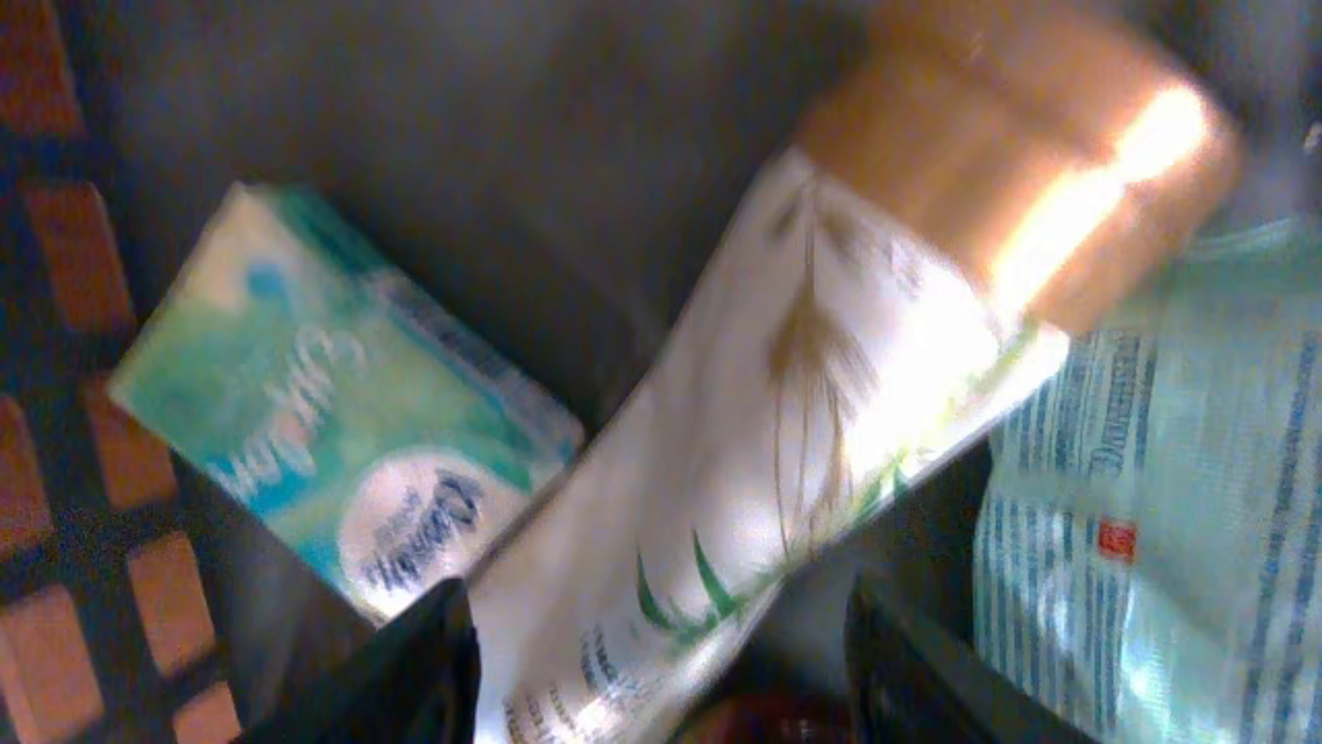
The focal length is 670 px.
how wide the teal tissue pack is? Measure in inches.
about 2.0 in
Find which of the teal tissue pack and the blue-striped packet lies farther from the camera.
the teal tissue pack
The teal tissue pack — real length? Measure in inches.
about 2.8 in
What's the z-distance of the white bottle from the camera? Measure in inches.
about 3.2 in
